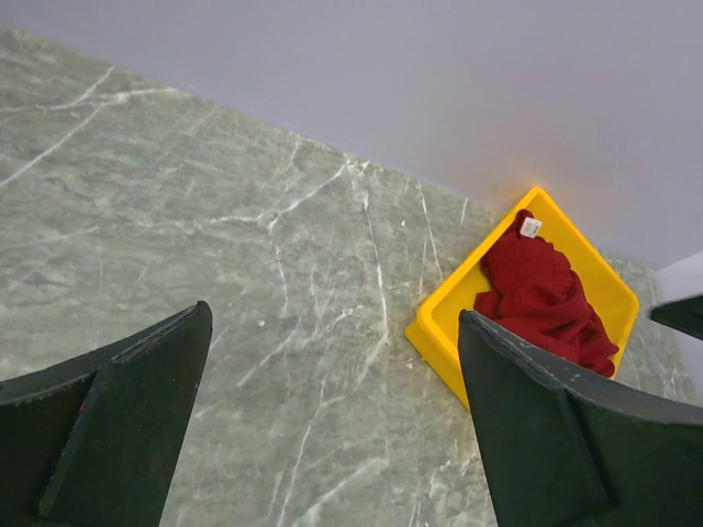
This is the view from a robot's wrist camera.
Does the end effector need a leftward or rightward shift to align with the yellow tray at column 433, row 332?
For the yellow tray, it's right.
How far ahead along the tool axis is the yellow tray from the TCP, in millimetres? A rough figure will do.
That'd be 154 mm.
